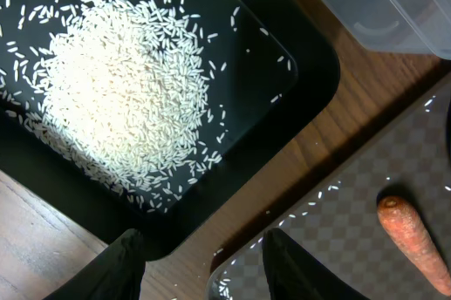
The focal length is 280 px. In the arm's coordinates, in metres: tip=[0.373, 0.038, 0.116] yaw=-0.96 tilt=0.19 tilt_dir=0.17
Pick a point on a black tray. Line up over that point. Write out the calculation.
Black tray: at (263, 124)
Going straight down, the gripper lands at: (186, 142)
Error right in the image: about 0.058 m
Error up in the image: about 0.014 m
Image right, in the arm's axes = (cos(yaw), sin(yaw)) = (cos(-0.96), sin(-0.96)) = (0.574, -0.819)
Image up, in the arm's axes = (-sin(yaw), cos(yaw)) = (0.819, 0.574)
Move = error right * image right + error up * image up = 0.058 * (0.574, -0.819) + 0.014 * (0.819, 0.574) = (0.045, -0.039) m
Target = tip + move = (0.373, 0.038) + (0.045, -0.039) = (0.418, -0.001) m
Length of the move = sqrt(0.045^2 + (-0.039)^2) = 0.060 m
Lined up before moving (within 0.02 m)? 0.060 >= 0.02, so no
